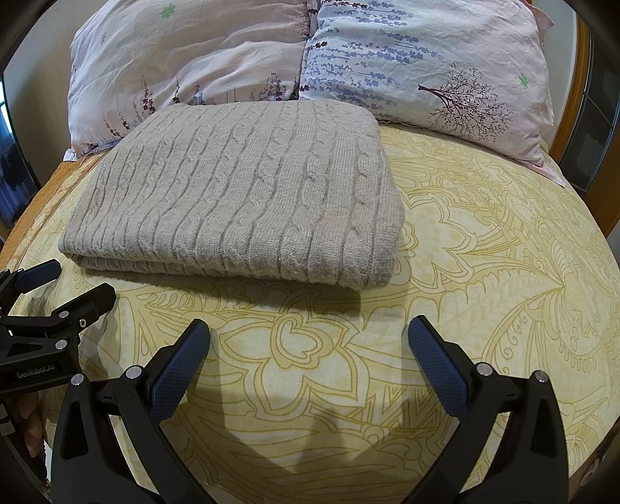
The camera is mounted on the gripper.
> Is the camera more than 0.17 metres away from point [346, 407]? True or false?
False.
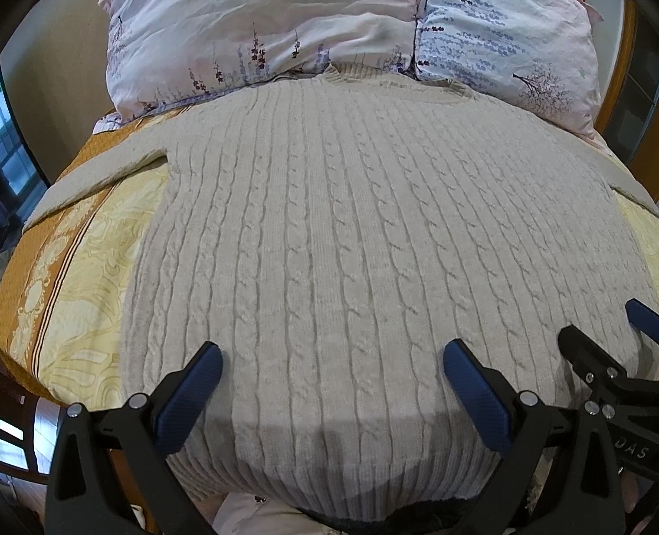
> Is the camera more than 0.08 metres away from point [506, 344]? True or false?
True.
